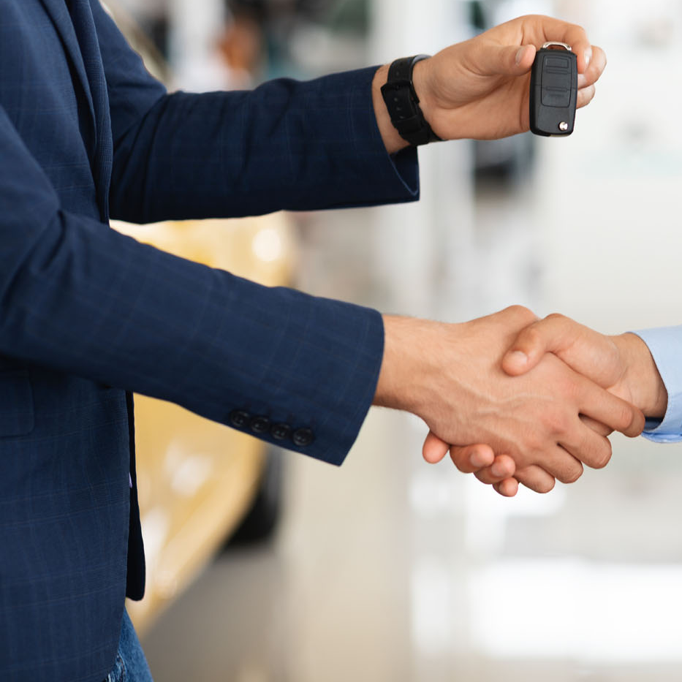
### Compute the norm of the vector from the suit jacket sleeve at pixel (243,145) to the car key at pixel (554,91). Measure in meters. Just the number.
0.266

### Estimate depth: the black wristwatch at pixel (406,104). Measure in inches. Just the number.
51.4

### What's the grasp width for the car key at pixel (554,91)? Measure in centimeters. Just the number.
3.9

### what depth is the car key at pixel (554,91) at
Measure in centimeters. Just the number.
124.3

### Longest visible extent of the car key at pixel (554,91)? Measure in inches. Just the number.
2.9

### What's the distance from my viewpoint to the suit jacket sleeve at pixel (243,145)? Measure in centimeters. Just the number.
129.4

